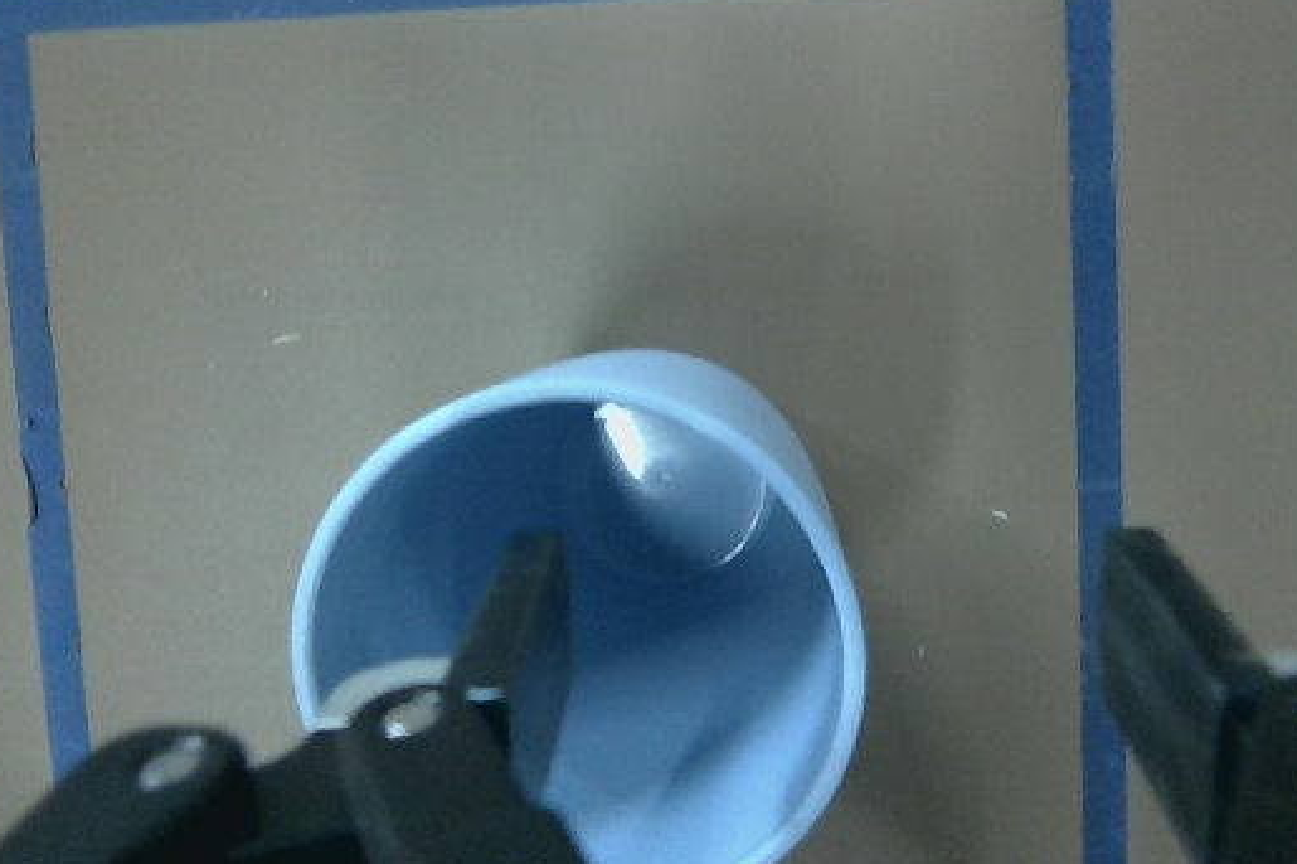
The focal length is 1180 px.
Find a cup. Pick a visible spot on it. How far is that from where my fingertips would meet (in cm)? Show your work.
Where the fingertips would meet: at (833, 589), depth ≈ 15.9 cm
Cup: at (736, 709), depth ≈ 20.4 cm
Ahead = object depth - fingertip depth = 20.4 - 15.9 = 4.5 cm
Right of the fingertips ≈ -1.3 cm
Down from the fingertips ≈ 3.2 cm
Straight-line distance = √(ahead² + right² + down²) = √(4.5² + (-1.3)² + 3.2²) = 5.7 cm
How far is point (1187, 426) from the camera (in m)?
0.25
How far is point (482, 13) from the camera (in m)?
0.25
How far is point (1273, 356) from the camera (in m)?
0.25
